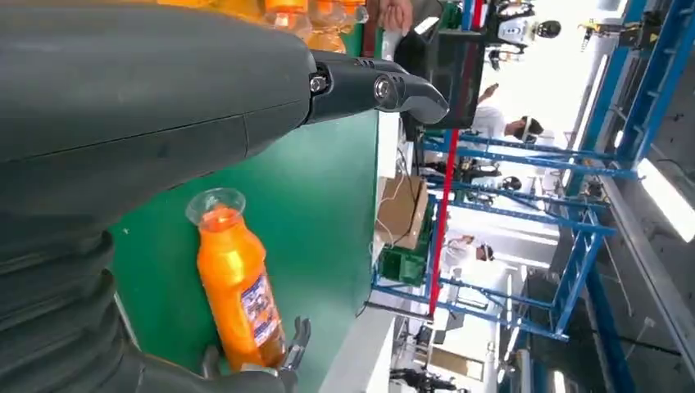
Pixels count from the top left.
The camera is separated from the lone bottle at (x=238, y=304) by forty-one centimetres.
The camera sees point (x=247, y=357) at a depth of forty-five centimetres.
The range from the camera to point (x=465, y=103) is one hundred eighty centimetres.
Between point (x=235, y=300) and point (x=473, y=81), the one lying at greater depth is point (x=473, y=81).
